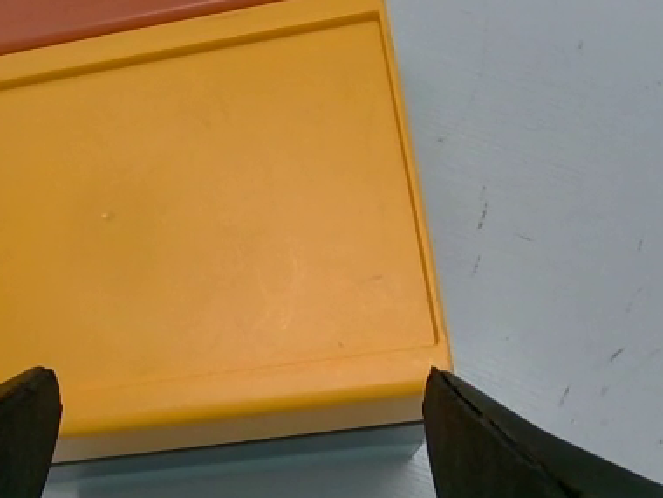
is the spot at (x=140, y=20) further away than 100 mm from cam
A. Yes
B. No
A
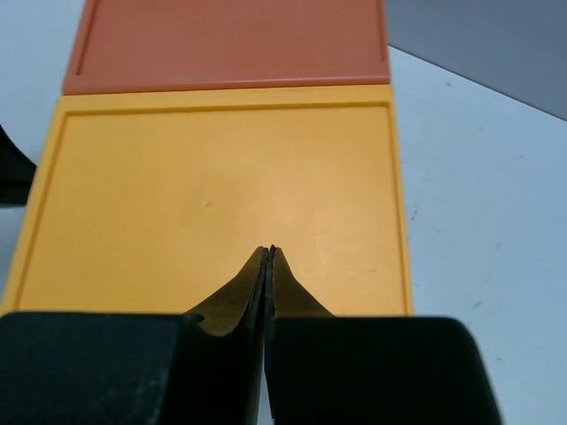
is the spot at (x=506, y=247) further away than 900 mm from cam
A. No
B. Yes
A
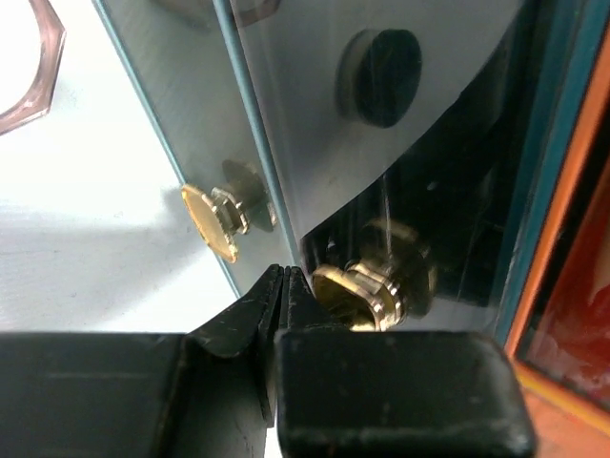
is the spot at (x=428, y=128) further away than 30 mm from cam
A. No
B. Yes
B
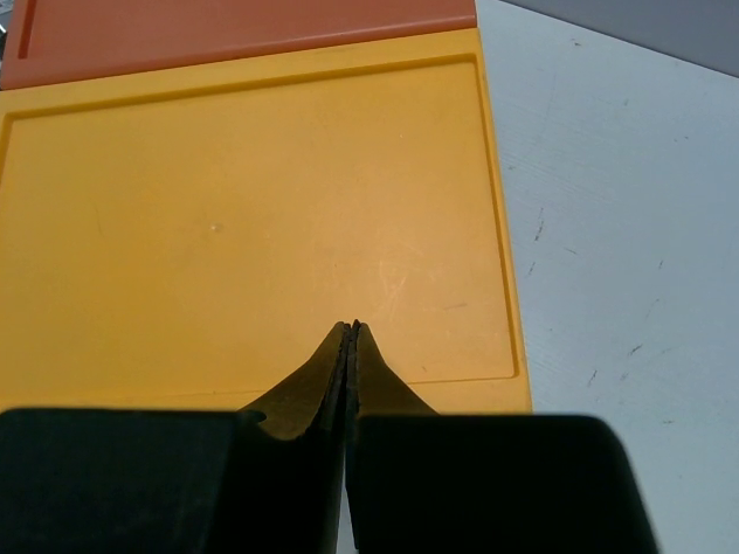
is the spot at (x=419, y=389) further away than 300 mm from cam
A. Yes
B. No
B
